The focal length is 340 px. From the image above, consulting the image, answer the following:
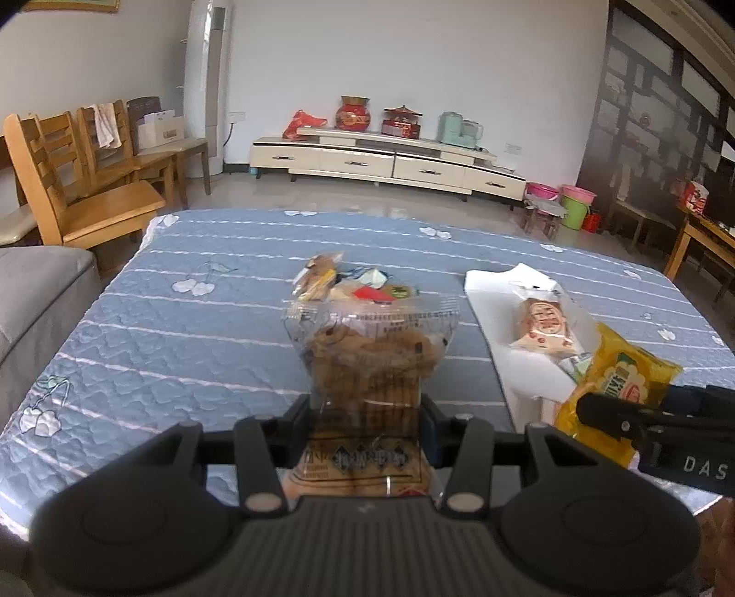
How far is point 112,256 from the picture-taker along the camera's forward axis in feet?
3.621

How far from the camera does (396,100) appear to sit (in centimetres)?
232.1

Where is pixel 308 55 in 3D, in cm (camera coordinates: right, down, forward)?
(-46.2, -213.2, 209.1)

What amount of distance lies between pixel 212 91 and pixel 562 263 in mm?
2771

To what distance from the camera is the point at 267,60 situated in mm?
2099

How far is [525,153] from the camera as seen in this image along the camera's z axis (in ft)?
8.191

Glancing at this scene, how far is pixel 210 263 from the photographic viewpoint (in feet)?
1.522

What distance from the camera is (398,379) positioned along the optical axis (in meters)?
0.127

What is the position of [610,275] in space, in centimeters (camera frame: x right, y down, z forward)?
(54.9, -10.9, 62.7)

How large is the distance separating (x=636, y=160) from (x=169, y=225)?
3.778 m

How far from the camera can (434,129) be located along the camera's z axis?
8.037ft

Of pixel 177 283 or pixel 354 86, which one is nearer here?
pixel 177 283

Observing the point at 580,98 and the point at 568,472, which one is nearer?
the point at 568,472

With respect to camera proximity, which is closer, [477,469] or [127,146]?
[477,469]

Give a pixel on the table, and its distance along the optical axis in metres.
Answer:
(161,331), 0.338 metres

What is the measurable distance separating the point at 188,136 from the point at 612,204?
12.221 feet

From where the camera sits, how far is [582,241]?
233.7cm

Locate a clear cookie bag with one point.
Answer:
[368, 368]

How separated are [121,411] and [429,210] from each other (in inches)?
93.30
